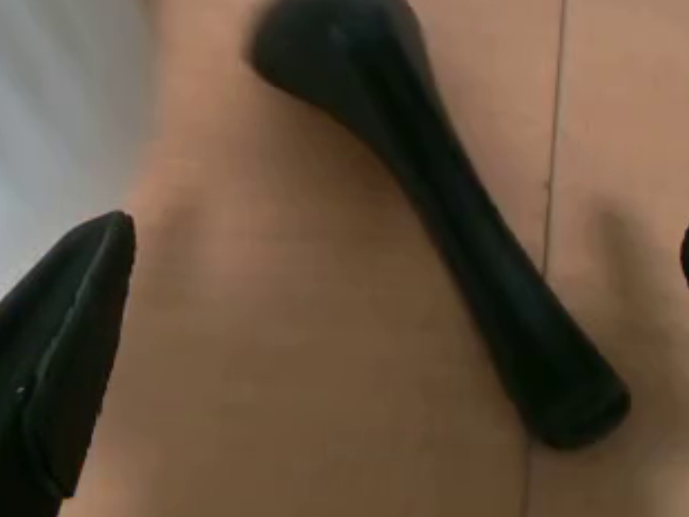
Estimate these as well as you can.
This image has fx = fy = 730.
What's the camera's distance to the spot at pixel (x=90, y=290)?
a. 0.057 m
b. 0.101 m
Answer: b
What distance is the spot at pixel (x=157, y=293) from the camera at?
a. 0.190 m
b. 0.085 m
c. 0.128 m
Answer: a
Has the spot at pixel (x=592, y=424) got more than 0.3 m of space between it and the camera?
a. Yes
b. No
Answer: b
